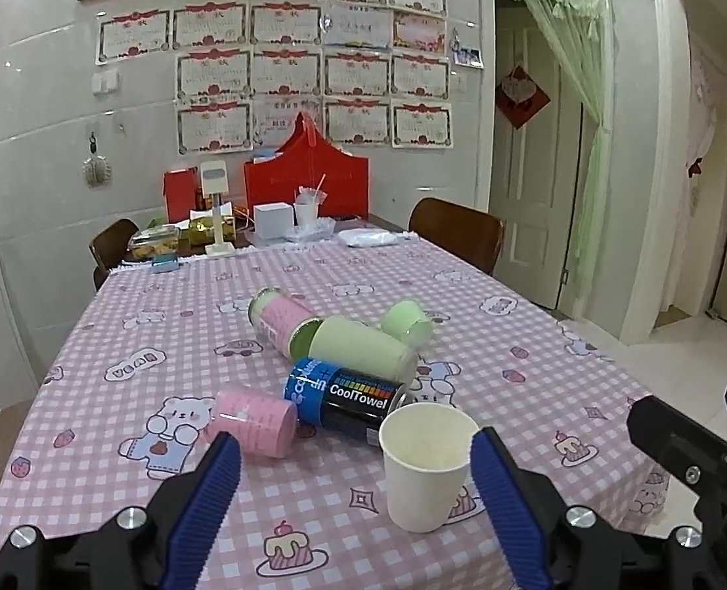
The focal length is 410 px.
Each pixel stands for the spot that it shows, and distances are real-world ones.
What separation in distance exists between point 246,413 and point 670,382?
7.428 feet

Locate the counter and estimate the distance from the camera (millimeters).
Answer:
(482, 300), 712 millimeters

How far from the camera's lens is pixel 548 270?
2.44 meters

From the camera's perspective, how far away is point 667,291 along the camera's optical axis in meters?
2.16

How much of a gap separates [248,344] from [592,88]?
2.23 meters

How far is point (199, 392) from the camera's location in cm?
44.3

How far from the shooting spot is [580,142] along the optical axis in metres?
2.04

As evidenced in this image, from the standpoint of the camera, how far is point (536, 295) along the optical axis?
8.348ft

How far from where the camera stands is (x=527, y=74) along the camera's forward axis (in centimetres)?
212.6

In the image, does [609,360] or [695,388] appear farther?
[695,388]

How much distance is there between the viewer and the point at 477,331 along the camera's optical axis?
60.5cm

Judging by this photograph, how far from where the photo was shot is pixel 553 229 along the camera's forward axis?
92.13 inches

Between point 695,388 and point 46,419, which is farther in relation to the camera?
point 695,388

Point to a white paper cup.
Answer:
[426,466]

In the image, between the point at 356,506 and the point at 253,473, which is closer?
the point at 356,506

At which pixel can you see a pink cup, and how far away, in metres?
(255, 432), 0.330 metres

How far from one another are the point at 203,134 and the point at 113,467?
1.27 m

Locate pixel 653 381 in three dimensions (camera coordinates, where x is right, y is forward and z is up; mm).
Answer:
(1546, 1708, -418)

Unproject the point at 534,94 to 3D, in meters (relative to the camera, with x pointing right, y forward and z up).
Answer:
(1.058, 2.144, 1.272)

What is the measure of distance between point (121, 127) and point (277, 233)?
0.76m

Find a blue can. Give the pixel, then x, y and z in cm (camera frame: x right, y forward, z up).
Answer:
(344, 402), at (-1.7, 35.5, -9.7)
